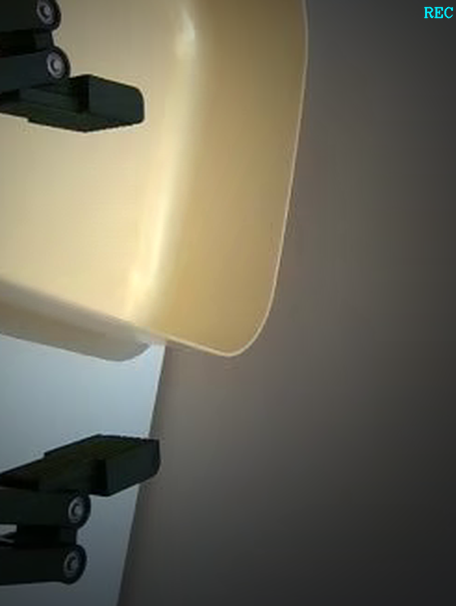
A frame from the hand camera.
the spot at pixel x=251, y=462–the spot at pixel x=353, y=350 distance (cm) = 9
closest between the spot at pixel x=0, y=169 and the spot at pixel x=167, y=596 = spot at pixel x=0, y=169
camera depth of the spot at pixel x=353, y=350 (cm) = 42
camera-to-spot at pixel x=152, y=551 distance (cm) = 46
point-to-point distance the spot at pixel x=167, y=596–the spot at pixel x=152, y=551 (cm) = 3
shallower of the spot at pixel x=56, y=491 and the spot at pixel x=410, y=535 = spot at pixel x=56, y=491
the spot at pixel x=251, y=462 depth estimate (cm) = 44
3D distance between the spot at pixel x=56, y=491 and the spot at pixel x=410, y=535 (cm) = 28
